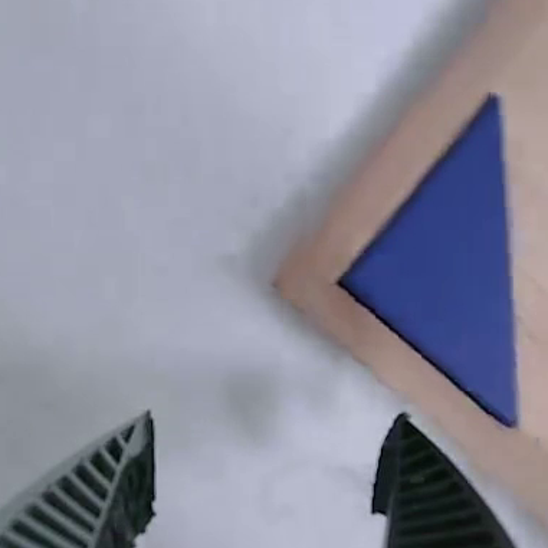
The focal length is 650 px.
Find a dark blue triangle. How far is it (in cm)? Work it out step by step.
Pixel: (450, 295)
Edge pixels: (348, 269), (510, 260)
Apparent size = sqrt((510 - 348)^2 + (269 - 260)^2) = 162 px
True size: about 3.3 cm
Depth = focal length * true size / apparent size = 650 * 3.3 / 162 = 13.2 cm
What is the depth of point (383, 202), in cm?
13.8
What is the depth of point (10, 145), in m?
0.141
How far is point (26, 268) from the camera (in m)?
0.144
